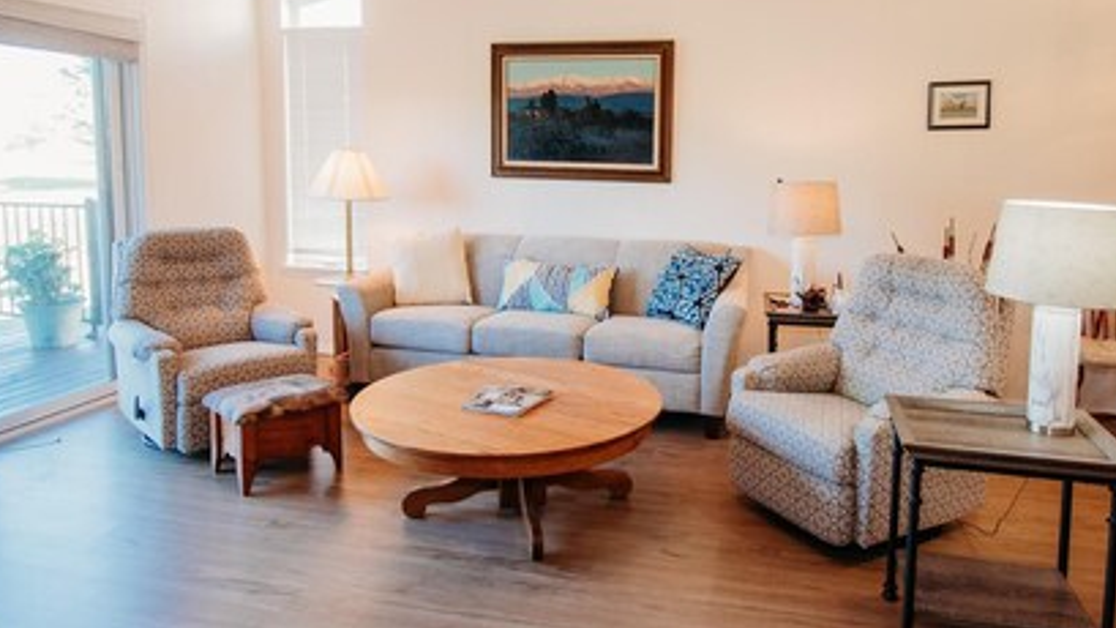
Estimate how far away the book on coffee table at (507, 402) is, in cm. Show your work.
Opposite edges: (466, 401), (549, 400)
Actual size ≈ 31.6 cm
Size in pixels = sqrt((549 - 466)^2 + (401 - 400)^2) = 83 px
Focal length ≈ 800 px
Depth = focal length * actual size / size in pixels = 800 * 31.6 / 83 = 304.6 cm
